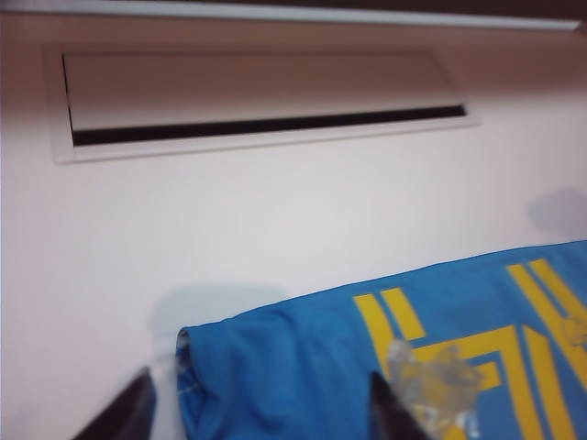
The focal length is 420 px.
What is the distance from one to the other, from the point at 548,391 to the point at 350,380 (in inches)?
5.65

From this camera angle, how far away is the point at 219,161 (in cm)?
32.5

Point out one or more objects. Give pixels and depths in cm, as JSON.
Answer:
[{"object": "jersey", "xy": [275, 367], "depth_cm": 24.6}]

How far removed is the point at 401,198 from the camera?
14.25 inches

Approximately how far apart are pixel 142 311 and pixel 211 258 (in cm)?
5.4

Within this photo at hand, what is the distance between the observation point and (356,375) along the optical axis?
0.260 metres

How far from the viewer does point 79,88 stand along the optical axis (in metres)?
0.319

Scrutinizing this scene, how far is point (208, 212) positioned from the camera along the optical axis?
0.301m

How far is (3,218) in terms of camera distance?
0.846 ft

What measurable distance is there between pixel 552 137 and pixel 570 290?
0.695 feet

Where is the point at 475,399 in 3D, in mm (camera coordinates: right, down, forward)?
(113, 116, 272)

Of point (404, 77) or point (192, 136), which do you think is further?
point (404, 77)

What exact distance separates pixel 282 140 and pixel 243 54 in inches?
4.01

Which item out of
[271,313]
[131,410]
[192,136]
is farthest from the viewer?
[192,136]

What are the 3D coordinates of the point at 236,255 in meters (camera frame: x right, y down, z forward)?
(-0.046, 0.024, 0.291)

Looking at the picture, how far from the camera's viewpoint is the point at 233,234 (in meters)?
0.298

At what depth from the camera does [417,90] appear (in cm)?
44.2

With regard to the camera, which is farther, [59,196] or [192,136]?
[192,136]
